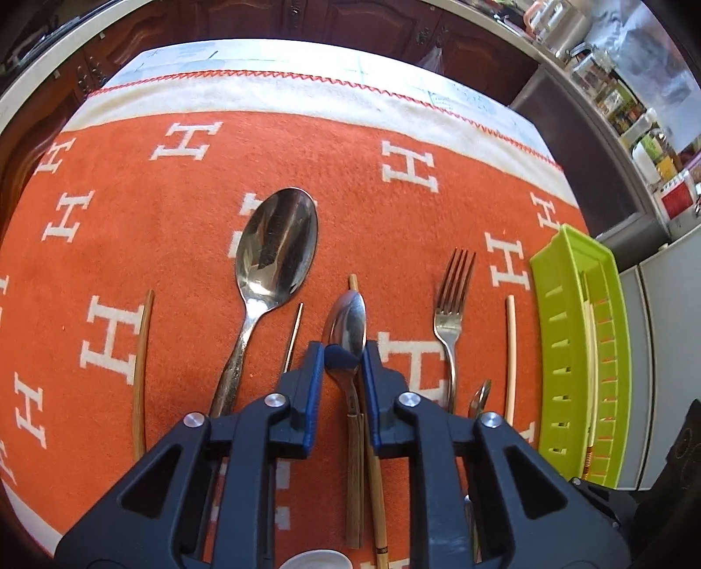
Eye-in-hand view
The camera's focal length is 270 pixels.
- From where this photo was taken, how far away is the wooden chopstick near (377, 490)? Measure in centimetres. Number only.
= 10.8
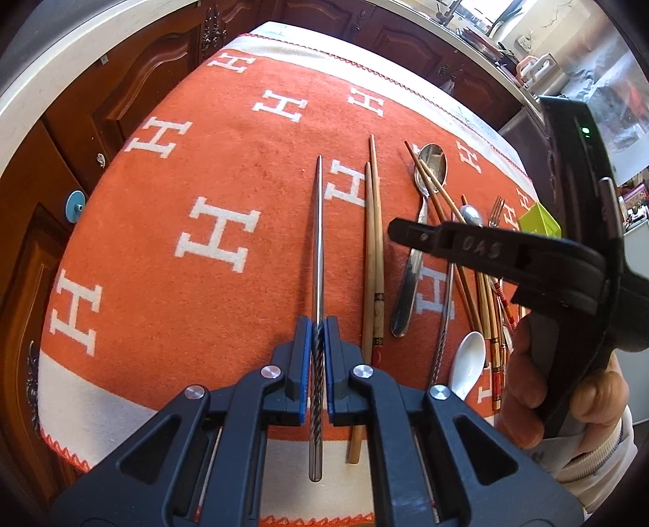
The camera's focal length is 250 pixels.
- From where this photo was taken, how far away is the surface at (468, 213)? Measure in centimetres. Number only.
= 23.6
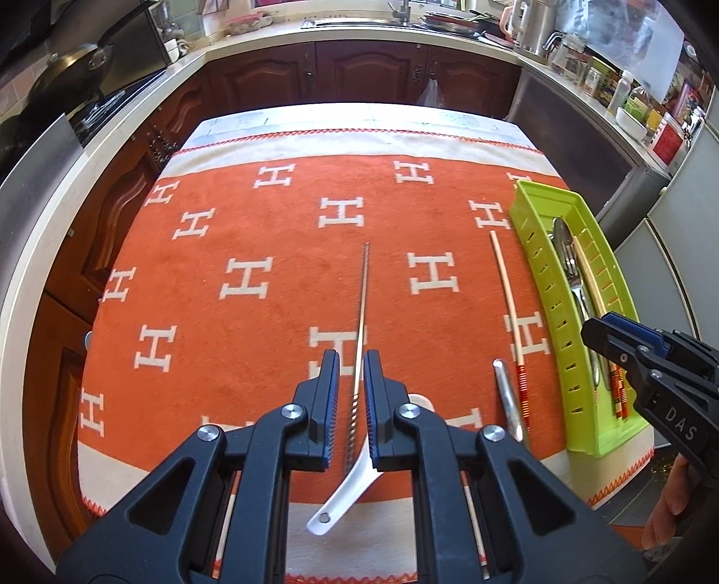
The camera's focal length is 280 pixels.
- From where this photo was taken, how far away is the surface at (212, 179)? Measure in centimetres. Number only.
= 32.5
